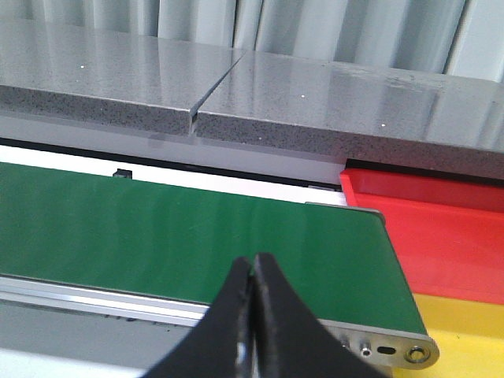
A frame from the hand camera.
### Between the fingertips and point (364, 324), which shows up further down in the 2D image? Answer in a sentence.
Point (364, 324) is further down in the 2D image.

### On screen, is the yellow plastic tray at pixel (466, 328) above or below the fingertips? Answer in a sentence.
The yellow plastic tray at pixel (466, 328) appears below the fingertips in the 2D image.

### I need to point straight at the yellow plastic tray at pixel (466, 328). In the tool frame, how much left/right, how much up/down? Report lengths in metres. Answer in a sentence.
To center the yellow plastic tray at pixel (466, 328) on the tool axis, the gripper moves 0.19 metres right and 0.17 metres down.

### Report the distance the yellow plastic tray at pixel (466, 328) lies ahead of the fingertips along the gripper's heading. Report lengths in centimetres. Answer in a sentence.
Along the gripper's pointing direction, the yellow plastic tray at pixel (466, 328) lies ahead of the fingertips by 18 centimetres.

